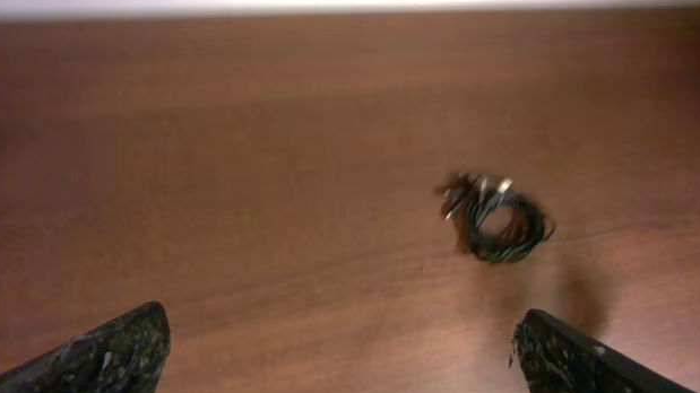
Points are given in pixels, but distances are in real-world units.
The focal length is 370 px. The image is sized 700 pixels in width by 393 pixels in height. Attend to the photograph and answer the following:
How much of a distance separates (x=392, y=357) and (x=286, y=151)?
0.27 metres

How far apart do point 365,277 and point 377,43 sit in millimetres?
340

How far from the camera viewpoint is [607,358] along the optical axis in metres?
0.07

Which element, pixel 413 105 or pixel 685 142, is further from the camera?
pixel 685 142

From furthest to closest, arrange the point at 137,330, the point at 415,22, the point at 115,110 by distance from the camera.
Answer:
the point at 415,22 > the point at 115,110 > the point at 137,330

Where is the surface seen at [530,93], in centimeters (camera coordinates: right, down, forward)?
(28.2, -16.1, 56.8)

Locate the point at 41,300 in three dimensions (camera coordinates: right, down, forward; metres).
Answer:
(-0.305, 0.103, 0.361)

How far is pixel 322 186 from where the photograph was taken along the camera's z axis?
1.492 feet

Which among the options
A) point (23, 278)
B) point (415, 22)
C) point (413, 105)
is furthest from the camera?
point (415, 22)

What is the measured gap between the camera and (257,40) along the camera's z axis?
1.648ft

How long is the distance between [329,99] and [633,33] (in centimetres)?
59.6

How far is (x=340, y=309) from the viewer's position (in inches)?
16.27

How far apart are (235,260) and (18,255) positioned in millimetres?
212

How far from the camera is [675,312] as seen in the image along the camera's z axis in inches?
19.57

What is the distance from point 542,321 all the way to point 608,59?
72.5cm

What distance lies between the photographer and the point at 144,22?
1.569ft

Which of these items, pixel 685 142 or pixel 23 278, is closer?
pixel 23 278

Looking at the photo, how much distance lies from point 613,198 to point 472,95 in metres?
0.26

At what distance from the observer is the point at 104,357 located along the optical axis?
0.229 ft

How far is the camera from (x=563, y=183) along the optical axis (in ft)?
1.73

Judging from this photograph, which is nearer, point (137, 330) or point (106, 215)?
point (137, 330)

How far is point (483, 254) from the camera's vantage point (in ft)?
1.53

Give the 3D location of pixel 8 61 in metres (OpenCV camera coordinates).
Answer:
(-0.400, -0.158, 0.428)
